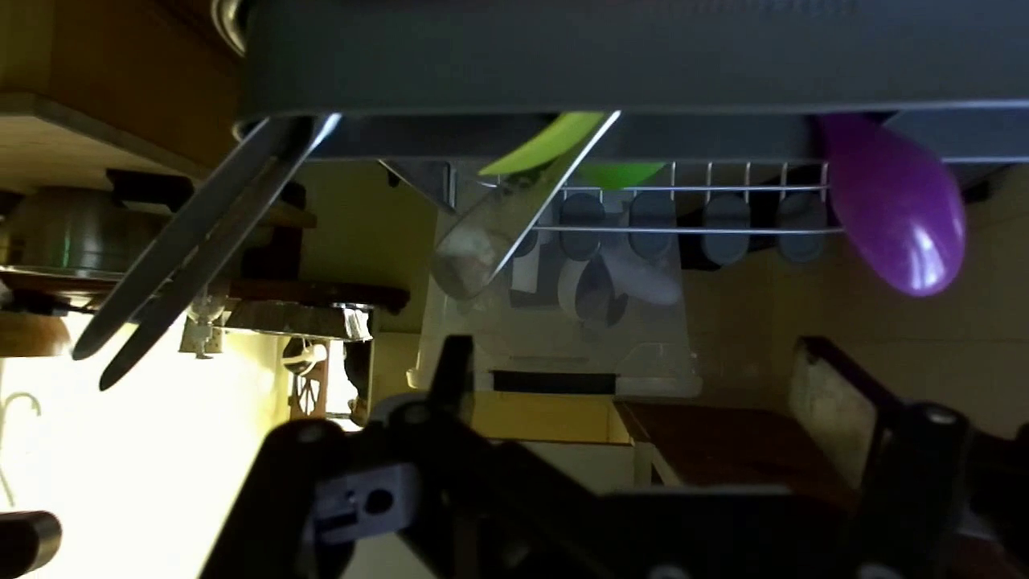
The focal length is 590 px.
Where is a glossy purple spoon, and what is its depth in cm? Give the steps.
Pixel: (898, 206)
Edge pixels: (885, 128), (912, 294)
Span in the image = sqrt((912 - 885)^2 + (294 - 128)^2) = 168 px
True span ≈ 5.0 cm
Depth = focal length * true span / span in the image = 590 * 5.0 / 168 = 17.6 cm
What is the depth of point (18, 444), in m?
1.966
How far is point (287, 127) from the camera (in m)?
0.197
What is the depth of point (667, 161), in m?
0.194
